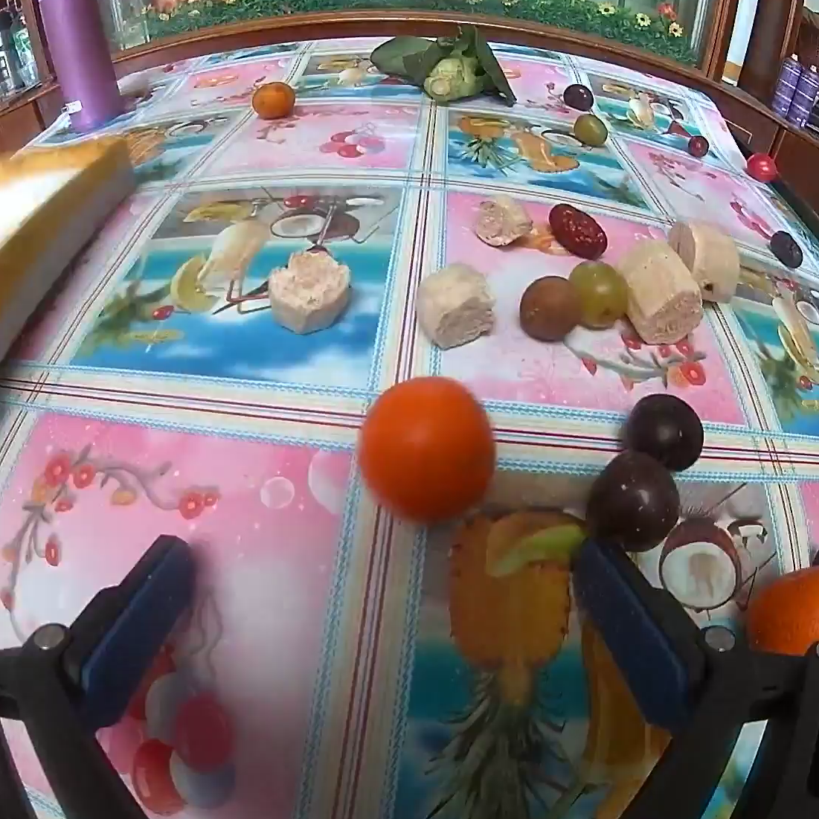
the orange-red round fruit at 426,449, width
Use cm. Approximately 3.3 cm.
Please tell me the depth of the red date at 577,231 as seen from the camera. Use cm. Approximately 17.6 cm.
What's the distance to the leafy green fruit at 454,74 from the camera position in cm? Approximately 27.7 cm.
What's the as-the-crow-flies distance from the leafy green fruit at 454,74 to the brown fruit at 551,308 in cm? Approximately 25.9 cm.
